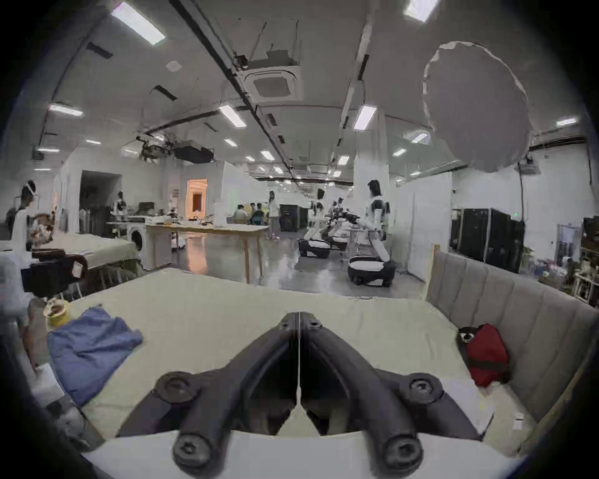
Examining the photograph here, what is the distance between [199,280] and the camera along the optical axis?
1106 mm

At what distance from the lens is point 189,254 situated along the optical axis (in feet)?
11.43

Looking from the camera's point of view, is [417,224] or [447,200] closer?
[447,200]

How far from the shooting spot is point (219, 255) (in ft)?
12.52

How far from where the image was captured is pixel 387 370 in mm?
444

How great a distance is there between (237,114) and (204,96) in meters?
1.89

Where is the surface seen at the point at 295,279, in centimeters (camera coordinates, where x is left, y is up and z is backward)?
(6.2, -60.2, -266.7)

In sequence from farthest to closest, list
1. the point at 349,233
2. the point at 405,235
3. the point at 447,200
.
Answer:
the point at 349,233
the point at 405,235
the point at 447,200

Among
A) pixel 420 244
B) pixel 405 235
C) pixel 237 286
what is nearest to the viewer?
pixel 237 286

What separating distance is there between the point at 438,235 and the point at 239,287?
2.76 m

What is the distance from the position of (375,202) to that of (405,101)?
16.717 ft

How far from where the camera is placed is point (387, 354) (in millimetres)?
524

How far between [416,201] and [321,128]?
5.96 meters

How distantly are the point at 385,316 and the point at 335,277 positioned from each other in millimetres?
2009

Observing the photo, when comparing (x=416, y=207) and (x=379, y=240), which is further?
(x=416, y=207)

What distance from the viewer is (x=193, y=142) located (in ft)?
17.06

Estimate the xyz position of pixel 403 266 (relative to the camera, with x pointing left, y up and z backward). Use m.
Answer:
(-2.094, -0.536, -3.158)

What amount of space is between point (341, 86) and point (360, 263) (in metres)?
5.21

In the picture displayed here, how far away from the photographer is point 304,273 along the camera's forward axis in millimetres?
2957

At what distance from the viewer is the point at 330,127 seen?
21.639 ft

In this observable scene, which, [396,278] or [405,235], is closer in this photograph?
[396,278]

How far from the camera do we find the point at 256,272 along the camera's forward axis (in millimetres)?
2916

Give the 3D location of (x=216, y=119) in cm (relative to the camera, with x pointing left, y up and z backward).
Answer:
(375.5, 539.2, -619.1)
